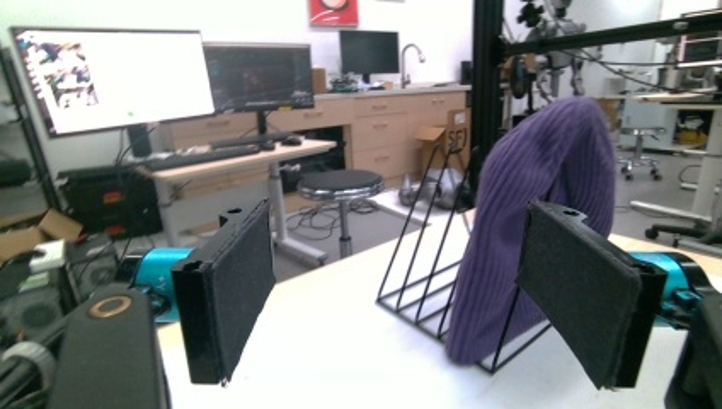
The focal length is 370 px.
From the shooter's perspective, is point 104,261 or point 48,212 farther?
point 48,212

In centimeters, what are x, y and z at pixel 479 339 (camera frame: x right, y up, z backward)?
(10.8, -12.4, -33.6)

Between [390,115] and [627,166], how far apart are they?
2156 millimetres

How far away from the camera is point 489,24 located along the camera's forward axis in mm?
1306

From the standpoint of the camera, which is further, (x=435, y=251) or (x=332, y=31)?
(x=332, y=31)

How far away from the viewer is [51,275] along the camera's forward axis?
4.020 ft

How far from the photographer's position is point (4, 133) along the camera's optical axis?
232.5cm

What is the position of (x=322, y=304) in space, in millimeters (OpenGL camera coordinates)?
(-47, -121, -447)

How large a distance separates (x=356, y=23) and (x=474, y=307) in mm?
3493

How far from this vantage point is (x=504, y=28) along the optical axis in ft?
4.348

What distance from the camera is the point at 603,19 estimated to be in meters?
3.604

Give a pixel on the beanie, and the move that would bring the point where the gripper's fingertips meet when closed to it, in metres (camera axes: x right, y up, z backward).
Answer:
(545, 171), offset (0.140, 0.034, -0.186)

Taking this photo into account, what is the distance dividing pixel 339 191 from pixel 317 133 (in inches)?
67.01

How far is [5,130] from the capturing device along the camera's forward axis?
7.624ft

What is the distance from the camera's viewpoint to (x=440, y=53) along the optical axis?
3.764 meters

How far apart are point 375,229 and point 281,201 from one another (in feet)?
2.148

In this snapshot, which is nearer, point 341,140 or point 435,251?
point 435,251

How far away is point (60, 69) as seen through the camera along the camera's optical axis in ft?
4.188
